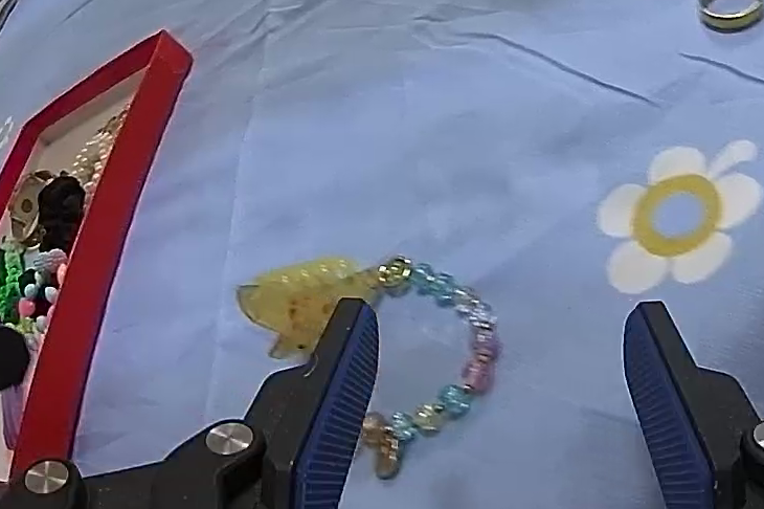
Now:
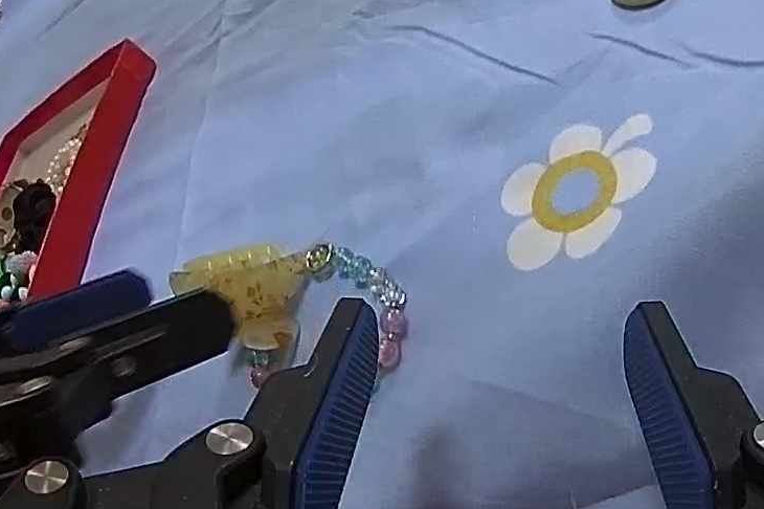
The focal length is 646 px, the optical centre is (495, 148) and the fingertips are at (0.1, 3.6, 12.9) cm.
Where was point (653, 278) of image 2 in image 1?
out of view
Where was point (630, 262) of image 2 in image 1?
[748, 288]
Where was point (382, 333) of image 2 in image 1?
[472, 354]
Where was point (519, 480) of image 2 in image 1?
out of view
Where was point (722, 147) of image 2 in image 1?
out of view
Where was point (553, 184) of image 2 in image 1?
[654, 207]
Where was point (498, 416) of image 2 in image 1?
[612, 445]
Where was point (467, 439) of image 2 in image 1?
[578, 467]
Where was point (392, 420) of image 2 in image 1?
[487, 444]
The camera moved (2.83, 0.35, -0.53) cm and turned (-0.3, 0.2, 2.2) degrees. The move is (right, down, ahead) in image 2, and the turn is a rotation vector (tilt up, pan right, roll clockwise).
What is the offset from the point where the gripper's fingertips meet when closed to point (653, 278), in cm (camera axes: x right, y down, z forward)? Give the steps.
Same point in image 1: out of view, so can't triangulate
Depth by eye ≈ 13.8 cm
Right of the camera ≈ 3.5 cm
Down from the camera ≈ 2.9 cm
Offset = (right, down, depth) - fingertips = (3.5, 2.9, 13.8) - (0.1, 3.6, 12.9) = (3.4, -0.7, 0.9) cm
Would the fingertips close on that exact spot? maybe
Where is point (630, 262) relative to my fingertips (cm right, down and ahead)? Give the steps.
Same point in image 1: (748, 288)
Lens distortion: too large to triangulate
Depth by eye ≈ 14.4 cm
Right of the camera = (x - centre x) * depth / focal length = (630 - 495) * 14.4 / 646 = 3.0 cm
Down from the camera = (y - centre y) * depth / focal length = (262 - 148) * 14.4 / 646 = 2.5 cm
Offset = (right, down, depth) - fingertips = (3.0, 2.5, 14.4) - (0.1, 3.6, 12.9) = (2.9, -1.1, 1.5) cm
Would the fingertips close on that exact spot? no
